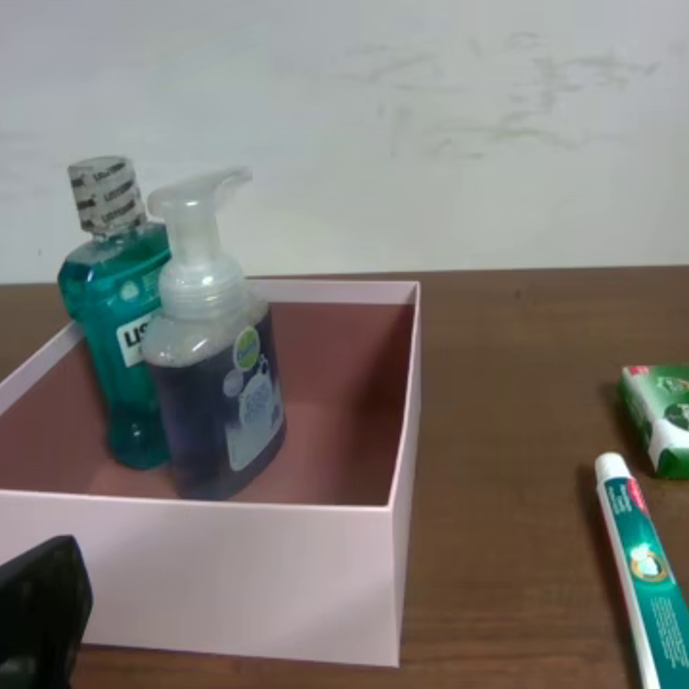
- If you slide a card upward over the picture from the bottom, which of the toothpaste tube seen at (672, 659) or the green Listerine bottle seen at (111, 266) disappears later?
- the green Listerine bottle
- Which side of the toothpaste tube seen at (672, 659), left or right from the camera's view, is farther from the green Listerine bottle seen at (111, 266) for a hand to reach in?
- right
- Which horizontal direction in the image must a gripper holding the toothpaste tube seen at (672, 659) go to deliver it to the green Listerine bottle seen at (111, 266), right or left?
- left
